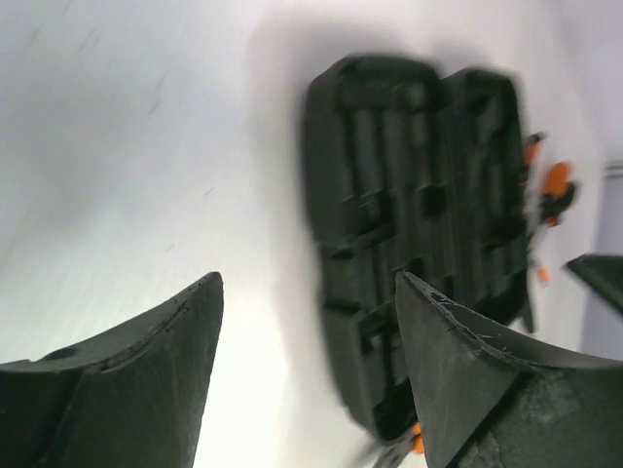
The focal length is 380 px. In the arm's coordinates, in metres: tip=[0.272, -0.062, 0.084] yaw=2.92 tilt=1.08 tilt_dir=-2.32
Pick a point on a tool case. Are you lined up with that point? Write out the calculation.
Tool case: at (409, 195)
Where the gripper would land, going straight down: (219, 270)
Error right in the picture ≈ 0.137 m
Error up in the picture ≈ 0.045 m
Picture right, in the arm's axes = (cos(yaw), sin(yaw)) = (cos(2.92), sin(2.92)) = (-0.976, 0.220)
Picture up, in the arm's axes = (-sin(yaw), cos(yaw)) = (-0.220, -0.976)
Move = error right × picture right + error up × picture up = 0.137 × (-0.976, 0.220) + 0.045 × (-0.220, -0.976) = (-0.144, -0.014) m
Target = tip + move = (0.272, -0.062) + (-0.144, -0.014) = (0.128, -0.076) m
Distance to move = √((-0.144)² + (-0.014)²) = 0.145 m
Lined up (within 0.02 m)? 0.145 ≥ 0.02, so no
